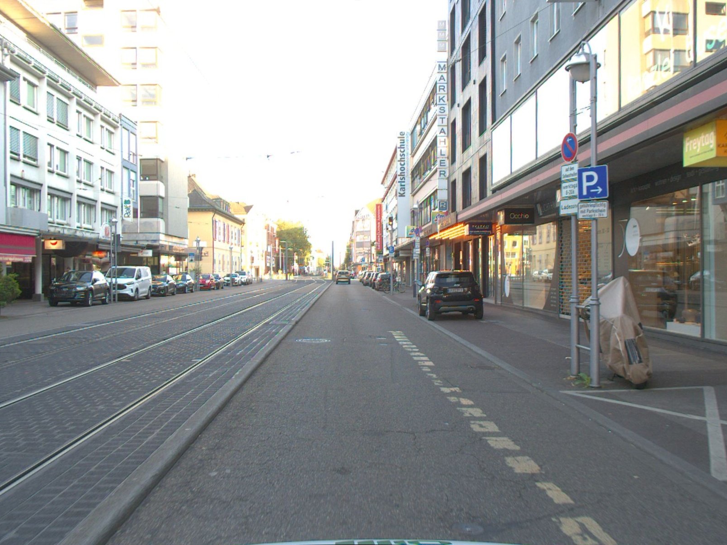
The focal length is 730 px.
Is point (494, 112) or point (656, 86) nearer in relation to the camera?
point (656, 86)

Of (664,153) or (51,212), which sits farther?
(51,212)

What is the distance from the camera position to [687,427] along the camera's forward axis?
727 centimetres

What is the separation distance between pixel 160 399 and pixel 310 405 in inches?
66.6

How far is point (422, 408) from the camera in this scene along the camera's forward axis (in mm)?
8402

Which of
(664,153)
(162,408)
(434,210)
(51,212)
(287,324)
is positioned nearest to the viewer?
(162,408)

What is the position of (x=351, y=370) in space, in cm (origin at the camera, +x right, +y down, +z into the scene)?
(-19, 145, 1143)

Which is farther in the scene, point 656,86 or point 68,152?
point 68,152

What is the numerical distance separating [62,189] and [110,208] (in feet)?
28.3

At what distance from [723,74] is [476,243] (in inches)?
1121

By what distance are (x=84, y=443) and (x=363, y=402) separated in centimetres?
335

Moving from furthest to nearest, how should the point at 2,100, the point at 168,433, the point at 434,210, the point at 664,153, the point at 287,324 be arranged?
1. the point at 434,210
2. the point at 2,100
3. the point at 287,324
4. the point at 664,153
5. the point at 168,433

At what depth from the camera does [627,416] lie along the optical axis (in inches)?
311

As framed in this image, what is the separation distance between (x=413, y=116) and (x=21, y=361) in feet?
201

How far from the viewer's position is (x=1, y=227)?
3101 centimetres

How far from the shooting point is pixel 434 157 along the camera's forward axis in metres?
53.6

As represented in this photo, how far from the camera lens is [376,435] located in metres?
6.90

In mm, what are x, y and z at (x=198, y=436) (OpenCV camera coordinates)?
(-1499, 1418, 6647)

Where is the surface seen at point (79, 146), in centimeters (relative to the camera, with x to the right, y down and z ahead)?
(-1796, -757, 4618)

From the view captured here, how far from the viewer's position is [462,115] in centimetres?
4018

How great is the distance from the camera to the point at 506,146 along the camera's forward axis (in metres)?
29.4

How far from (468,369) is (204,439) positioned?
6.18 meters

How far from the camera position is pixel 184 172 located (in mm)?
74932
